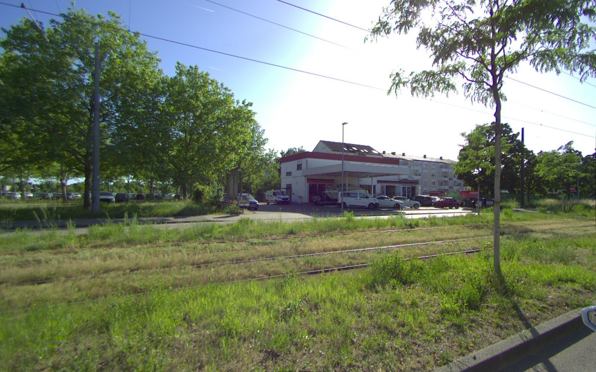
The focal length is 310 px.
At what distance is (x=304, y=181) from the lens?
144ft

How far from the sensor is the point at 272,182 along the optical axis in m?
59.3

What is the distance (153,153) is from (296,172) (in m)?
25.0

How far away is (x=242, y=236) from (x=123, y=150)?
54.4ft

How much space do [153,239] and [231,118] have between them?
1072 inches

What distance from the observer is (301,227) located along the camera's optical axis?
476 inches

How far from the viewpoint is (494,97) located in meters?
4.68

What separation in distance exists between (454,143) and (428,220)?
28.3ft

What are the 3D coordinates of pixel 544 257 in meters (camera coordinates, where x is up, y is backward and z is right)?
(-1.32, -6.05, 4.83)

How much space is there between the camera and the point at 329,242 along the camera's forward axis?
8.29 m

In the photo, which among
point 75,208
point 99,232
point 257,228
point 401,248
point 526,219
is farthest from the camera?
point 75,208

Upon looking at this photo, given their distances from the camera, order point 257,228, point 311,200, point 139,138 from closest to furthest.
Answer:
point 257,228 < point 139,138 < point 311,200

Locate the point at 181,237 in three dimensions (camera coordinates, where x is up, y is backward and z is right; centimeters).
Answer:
(-147, -949, -369)

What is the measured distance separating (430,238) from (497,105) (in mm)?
5588

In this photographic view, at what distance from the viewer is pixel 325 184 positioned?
4540cm

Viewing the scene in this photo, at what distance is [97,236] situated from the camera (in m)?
8.62

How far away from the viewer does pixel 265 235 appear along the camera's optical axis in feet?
31.2

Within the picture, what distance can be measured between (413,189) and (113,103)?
47.0 m

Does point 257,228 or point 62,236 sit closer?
point 62,236

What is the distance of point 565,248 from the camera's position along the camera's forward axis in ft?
22.1

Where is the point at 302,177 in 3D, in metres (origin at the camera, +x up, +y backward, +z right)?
(1.54, -44.54, 0.33)

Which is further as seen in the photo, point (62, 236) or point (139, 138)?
point (139, 138)

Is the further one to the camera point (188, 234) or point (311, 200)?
point (311, 200)
